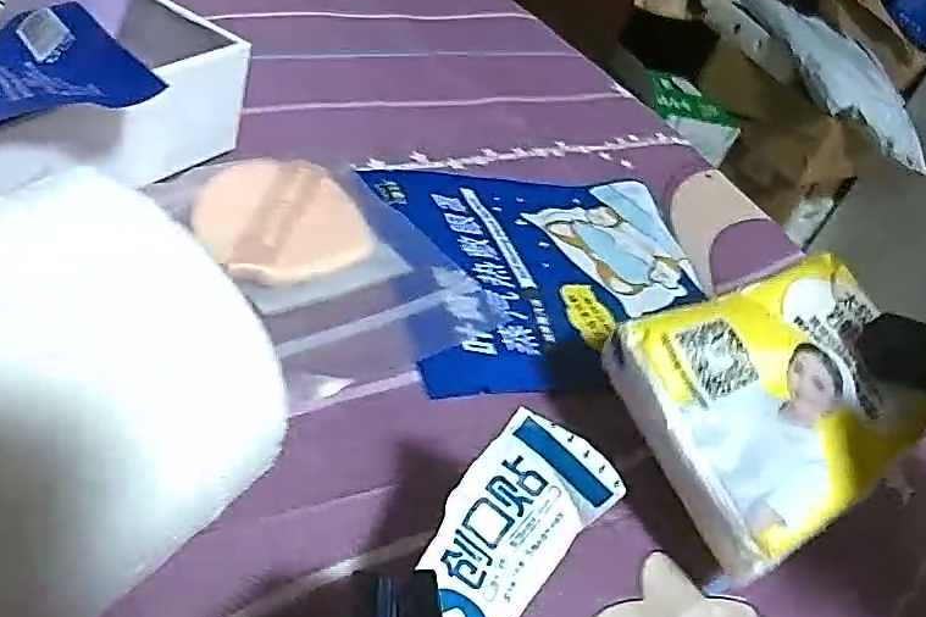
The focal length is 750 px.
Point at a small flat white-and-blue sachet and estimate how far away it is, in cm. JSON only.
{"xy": [517, 527], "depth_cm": 14.0}
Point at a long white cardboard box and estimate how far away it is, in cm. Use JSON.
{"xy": [188, 70], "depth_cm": 18.8}
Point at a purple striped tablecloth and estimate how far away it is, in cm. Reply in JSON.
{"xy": [493, 70], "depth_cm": 33.5}
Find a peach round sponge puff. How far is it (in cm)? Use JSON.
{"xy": [267, 216], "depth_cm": 20.8}
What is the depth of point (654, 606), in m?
0.166
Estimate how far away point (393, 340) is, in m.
0.195
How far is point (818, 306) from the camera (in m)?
0.193
